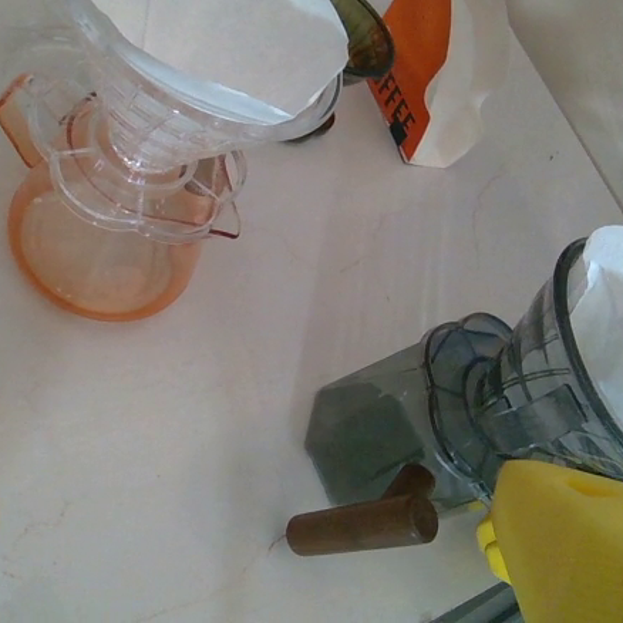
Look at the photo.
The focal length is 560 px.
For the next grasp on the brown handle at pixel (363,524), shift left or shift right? From what I can see, right.
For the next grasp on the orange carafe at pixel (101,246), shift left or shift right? From what I can see, left.
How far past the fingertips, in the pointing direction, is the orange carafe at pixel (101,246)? About 21.9 cm along the axis.
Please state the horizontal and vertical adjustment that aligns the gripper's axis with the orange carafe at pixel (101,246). Go 7.7 cm left and 4.6 cm down.
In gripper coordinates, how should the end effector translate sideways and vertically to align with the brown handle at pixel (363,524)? Move 5.3 cm right and 12.6 cm down.
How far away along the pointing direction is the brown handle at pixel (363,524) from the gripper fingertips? Around 10.2 cm forward.
